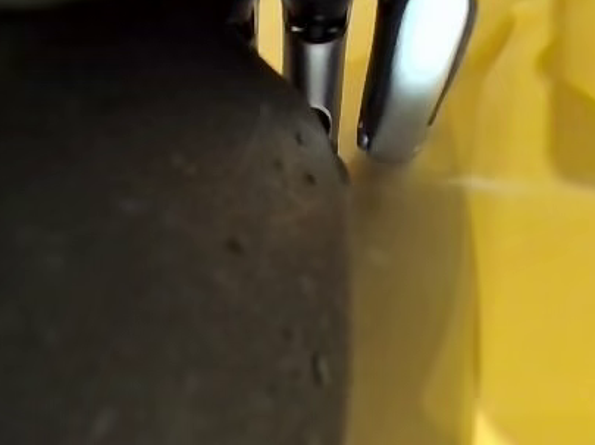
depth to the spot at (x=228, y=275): 5.6 centimetres.
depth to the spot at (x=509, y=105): 13.7 centimetres.
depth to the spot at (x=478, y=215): 13.3 centimetres.
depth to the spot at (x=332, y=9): 9.1 centimetres.
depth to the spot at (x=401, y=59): 9.0 centimetres.
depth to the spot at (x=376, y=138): 11.7 centimetres.
